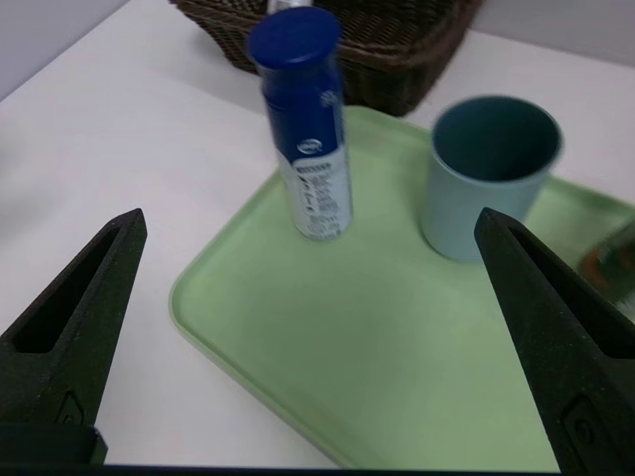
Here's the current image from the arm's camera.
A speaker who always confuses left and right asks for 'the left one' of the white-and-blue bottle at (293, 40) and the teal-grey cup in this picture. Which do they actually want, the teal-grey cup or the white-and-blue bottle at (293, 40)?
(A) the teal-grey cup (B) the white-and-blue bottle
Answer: (A) the teal-grey cup
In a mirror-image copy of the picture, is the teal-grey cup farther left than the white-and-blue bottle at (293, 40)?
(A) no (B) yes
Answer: (B) yes
